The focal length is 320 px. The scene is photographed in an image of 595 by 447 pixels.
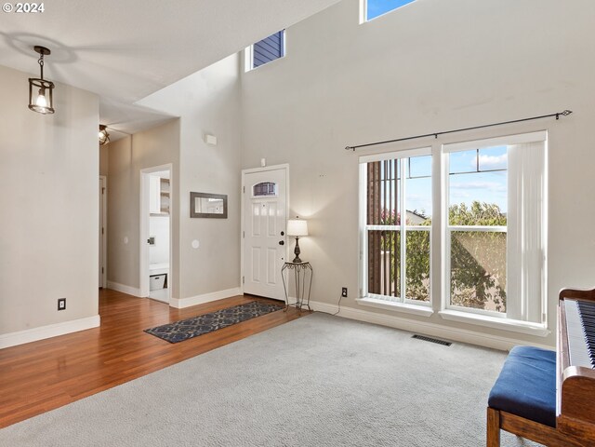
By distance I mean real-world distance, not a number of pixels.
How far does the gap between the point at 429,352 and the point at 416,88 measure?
2.85 metres

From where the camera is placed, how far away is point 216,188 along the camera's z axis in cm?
524

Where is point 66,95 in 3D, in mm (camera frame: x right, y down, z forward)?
(-2592, -1434, 3623)

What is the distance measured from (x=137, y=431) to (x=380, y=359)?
196cm

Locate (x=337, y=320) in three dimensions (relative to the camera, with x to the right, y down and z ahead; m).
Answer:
(0.51, 1.23, 4.10)

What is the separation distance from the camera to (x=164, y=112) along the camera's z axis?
455 cm

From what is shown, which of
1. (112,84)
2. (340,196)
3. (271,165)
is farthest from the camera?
(271,165)

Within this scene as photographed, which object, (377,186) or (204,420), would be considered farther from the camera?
(377,186)

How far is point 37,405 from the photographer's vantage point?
217 cm

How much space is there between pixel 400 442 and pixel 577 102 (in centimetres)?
311

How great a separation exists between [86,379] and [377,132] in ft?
12.5

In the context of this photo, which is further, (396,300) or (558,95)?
(396,300)

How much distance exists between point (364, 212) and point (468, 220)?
1.20 metres

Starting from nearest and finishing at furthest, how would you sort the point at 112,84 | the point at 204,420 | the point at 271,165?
the point at 204,420
the point at 112,84
the point at 271,165

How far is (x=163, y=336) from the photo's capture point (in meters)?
3.50

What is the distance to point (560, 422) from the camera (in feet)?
2.85

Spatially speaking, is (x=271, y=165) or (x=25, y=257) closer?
(x=25, y=257)

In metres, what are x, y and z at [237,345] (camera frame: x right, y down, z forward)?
(-0.60, 1.22, 3.23)

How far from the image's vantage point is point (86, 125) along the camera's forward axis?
12.5 ft

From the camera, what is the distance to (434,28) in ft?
11.7

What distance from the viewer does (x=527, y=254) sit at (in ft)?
10.2

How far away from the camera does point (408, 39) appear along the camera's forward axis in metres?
3.75

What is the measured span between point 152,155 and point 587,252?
557 centimetres
